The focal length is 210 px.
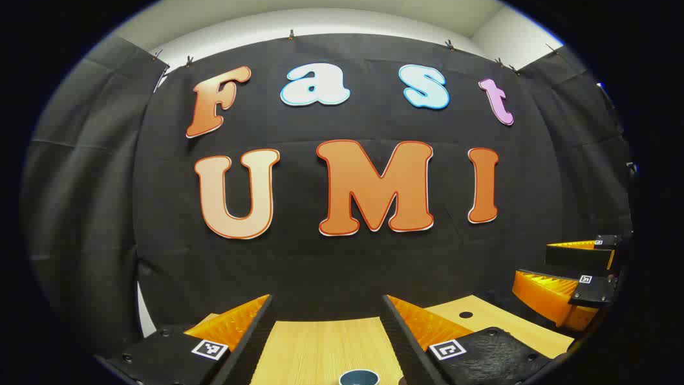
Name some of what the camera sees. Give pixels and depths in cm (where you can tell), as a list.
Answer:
- desktop [316,352]: 40.8 cm
- black cloth wall [335,267]: 60.1 cm
- grey-blue cup [359,384]

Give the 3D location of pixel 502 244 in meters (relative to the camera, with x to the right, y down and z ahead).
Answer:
(0.631, 0.213, 0.603)

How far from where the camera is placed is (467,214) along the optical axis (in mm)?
648

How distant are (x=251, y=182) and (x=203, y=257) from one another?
0.35m

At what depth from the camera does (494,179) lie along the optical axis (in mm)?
637

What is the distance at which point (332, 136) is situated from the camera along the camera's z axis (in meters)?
0.64

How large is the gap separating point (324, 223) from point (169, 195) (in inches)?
23.24

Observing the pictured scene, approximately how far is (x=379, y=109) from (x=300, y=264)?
642 mm

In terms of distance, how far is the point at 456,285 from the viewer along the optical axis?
620 mm

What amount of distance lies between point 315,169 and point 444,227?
0.49m

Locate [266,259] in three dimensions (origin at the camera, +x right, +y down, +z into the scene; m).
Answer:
(-0.235, 0.238, 0.585)

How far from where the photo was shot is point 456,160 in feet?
2.20

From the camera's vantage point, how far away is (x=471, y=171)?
669 mm

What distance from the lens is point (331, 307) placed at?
0.59 metres

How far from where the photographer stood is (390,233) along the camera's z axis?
62.7 centimetres
